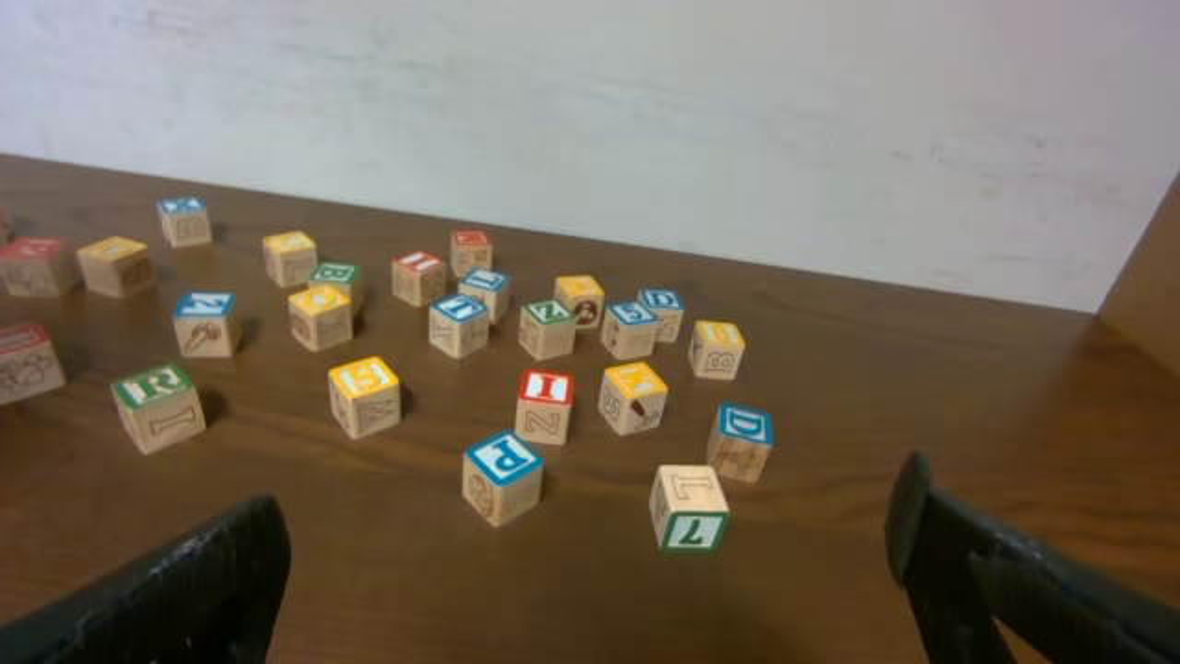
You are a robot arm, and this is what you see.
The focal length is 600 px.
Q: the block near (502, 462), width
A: Something like 1.7 inches.
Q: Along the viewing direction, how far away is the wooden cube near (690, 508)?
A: Roughly 11.2 inches from the viewpoint.
